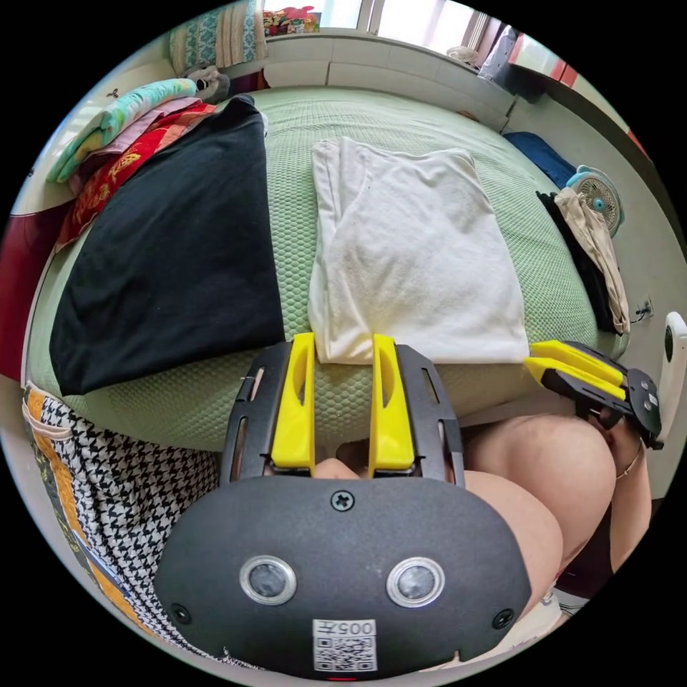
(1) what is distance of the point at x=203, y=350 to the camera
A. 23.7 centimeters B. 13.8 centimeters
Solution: B
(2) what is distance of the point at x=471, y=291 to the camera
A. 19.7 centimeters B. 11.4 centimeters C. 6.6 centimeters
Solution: A
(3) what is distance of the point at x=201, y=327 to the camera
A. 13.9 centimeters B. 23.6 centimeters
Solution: A
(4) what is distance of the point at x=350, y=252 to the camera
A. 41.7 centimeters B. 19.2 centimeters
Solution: B
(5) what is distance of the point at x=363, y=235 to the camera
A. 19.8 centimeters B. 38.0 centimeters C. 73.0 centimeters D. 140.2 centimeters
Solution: A
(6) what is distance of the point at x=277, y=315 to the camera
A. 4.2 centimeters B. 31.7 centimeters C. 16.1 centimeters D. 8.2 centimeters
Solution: C
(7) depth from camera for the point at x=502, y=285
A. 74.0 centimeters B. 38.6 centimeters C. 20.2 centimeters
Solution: C
